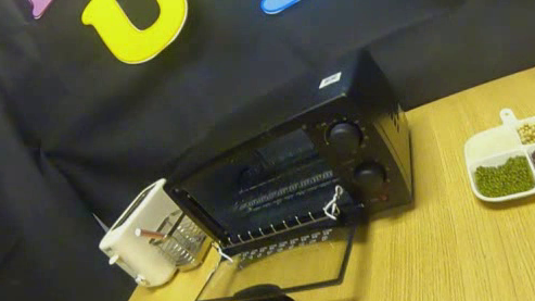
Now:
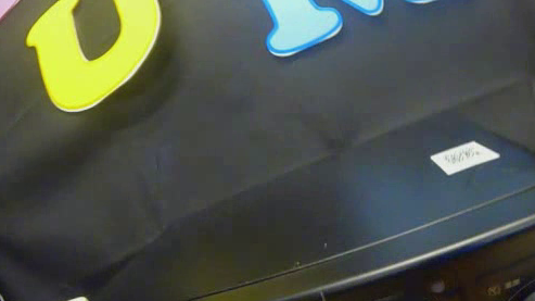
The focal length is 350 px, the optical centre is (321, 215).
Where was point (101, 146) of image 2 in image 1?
[162, 81]
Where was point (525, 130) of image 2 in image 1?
[443, 48]
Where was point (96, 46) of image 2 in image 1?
[143, 20]
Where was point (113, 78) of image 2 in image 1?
[163, 39]
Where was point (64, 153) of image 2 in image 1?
[134, 90]
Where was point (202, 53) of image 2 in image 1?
[220, 16]
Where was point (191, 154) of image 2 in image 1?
[224, 80]
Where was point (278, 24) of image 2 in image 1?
out of view
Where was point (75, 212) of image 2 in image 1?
[148, 127]
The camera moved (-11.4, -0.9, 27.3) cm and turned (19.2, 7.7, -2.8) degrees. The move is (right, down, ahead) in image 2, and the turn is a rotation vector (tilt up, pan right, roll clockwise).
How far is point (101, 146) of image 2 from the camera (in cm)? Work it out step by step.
Same point in image 1: (162, 81)
Lens distortion: too large to triangulate
Depth ≈ 46.6 cm
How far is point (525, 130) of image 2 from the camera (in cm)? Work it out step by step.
Same point in image 1: (443, 48)
Lens distortion: too large to triangulate
Depth ≈ 39.7 cm
